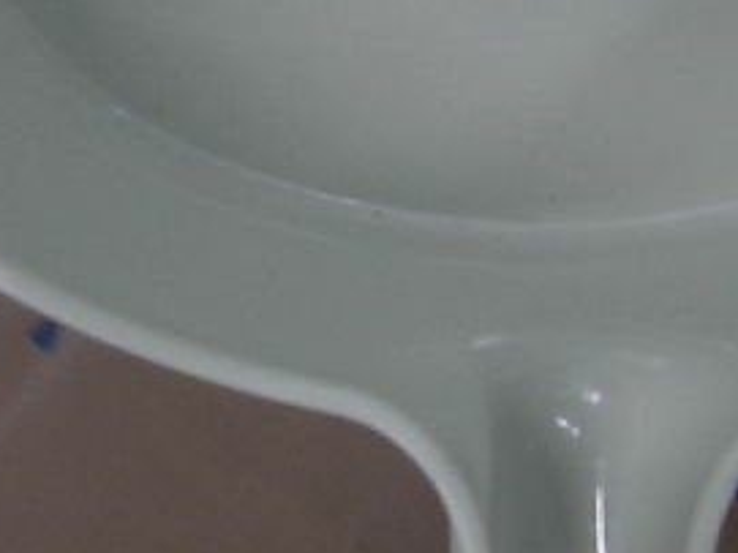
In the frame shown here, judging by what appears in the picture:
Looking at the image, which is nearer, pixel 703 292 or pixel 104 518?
pixel 703 292

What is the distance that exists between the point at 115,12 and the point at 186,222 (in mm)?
37

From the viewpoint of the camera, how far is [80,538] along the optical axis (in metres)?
0.39

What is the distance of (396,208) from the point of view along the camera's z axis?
0.20 meters

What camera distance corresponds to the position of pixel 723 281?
17.2 cm

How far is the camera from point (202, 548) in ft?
1.29

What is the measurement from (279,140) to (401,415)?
0.224 ft

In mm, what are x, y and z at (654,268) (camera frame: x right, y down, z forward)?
(41, -1, 180)

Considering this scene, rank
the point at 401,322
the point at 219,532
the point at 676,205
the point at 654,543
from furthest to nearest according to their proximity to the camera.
the point at 219,532, the point at 676,205, the point at 401,322, the point at 654,543

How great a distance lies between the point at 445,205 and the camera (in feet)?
0.66

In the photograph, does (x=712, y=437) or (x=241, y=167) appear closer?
(x=712, y=437)

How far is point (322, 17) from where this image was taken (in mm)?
200

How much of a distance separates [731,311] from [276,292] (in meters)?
0.06

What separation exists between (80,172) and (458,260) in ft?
0.18

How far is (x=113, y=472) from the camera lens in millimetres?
386

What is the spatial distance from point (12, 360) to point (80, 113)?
195 mm

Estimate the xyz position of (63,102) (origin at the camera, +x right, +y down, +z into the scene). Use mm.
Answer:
(-46, -26, 197)

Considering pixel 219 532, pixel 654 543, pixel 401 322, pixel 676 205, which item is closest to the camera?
pixel 654 543

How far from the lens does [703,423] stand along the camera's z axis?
0.14 meters

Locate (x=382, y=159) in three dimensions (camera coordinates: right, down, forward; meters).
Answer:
(0.002, -0.018, 0.200)

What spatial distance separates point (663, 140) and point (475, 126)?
0.03 m

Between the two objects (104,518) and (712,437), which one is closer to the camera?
(712,437)

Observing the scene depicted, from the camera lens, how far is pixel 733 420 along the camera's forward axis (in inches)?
5.61
